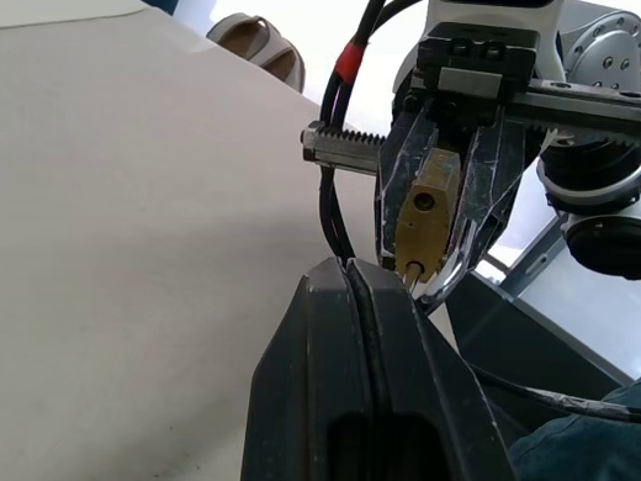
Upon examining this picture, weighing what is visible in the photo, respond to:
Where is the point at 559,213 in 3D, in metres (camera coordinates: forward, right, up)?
(0.353, 0.171, 0.019)

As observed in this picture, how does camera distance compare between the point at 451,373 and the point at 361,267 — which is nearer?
the point at 451,373

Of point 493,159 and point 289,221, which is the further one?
point 289,221

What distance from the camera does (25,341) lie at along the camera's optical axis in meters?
0.162

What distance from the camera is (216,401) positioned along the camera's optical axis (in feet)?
0.604

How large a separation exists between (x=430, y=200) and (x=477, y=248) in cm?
2.3

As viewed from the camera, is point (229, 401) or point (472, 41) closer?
point (472, 41)

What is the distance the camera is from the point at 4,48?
327mm

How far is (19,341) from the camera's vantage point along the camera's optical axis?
0.528 feet

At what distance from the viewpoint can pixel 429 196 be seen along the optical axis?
0.128 meters

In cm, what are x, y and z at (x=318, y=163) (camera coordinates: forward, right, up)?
(19.6, -0.1, 3.1)

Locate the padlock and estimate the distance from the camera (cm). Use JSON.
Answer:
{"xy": [427, 206], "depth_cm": 12.9}

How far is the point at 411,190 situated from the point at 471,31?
0.064m

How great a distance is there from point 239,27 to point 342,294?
1128 millimetres

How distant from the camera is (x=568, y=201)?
32.2cm

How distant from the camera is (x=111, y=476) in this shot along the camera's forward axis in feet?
0.466

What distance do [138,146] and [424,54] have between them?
0.218m

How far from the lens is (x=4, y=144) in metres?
0.241
